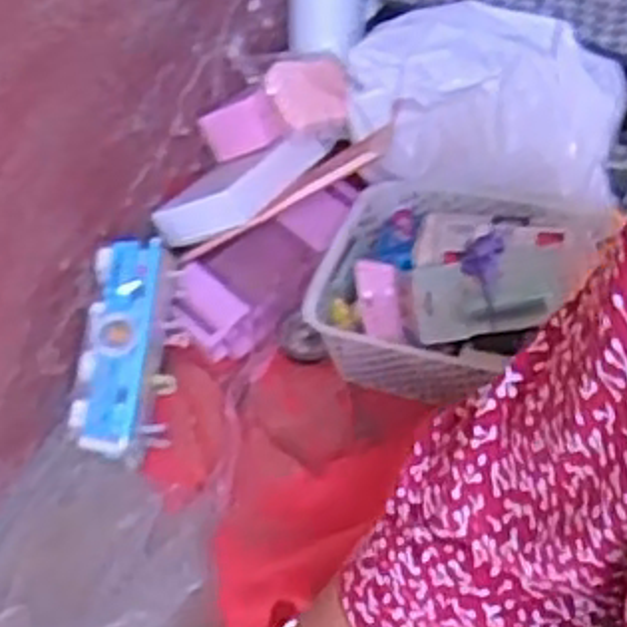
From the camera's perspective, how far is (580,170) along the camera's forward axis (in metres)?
1.080

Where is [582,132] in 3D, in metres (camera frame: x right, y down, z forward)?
(0.258, -0.173, 1.086)

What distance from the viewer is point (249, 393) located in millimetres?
1049

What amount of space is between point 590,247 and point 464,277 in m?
0.122

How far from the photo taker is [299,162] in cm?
110.6

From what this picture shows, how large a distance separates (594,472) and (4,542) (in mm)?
760

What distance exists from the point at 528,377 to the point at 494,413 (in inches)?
0.79

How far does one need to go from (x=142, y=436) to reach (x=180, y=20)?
387 millimetres

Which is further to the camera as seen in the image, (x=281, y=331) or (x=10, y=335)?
(x=281, y=331)

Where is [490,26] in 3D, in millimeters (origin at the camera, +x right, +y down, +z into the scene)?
(166, -267, 1070)

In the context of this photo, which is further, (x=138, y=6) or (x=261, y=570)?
(x=138, y=6)

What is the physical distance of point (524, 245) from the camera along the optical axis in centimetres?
101.4

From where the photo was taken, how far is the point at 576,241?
1.021 m

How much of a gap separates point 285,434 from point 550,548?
646mm

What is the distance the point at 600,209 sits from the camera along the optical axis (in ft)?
3.482

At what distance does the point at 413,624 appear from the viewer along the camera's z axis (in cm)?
48.2

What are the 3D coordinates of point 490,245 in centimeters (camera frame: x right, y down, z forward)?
(15.9, -6.0, 101.5)

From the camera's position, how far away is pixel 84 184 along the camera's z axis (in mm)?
1021

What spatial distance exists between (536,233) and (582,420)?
707 mm

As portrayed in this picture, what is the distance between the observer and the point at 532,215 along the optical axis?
3.423 feet
